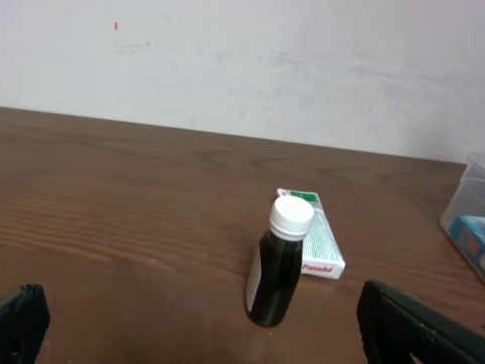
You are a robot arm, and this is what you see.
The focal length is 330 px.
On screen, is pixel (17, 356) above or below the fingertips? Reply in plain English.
Pixel (17, 356) appears below the fingertips in the photo.
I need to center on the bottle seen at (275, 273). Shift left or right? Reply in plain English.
Going by the photo, right.
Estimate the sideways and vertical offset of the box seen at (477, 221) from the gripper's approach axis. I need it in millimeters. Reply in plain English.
To center the box seen at (477, 221) on the tool axis, the gripper moves 322 mm to the right and 132 mm down.
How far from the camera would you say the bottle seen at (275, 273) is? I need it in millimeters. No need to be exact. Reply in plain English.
247 mm from the camera.
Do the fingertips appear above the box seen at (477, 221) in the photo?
No.
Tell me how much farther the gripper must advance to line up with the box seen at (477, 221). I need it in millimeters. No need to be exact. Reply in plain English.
Roughly 244 mm.
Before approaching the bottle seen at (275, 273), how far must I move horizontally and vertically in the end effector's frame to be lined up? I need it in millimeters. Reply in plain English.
Move the gripper 60 mm to the right and 98 mm down.
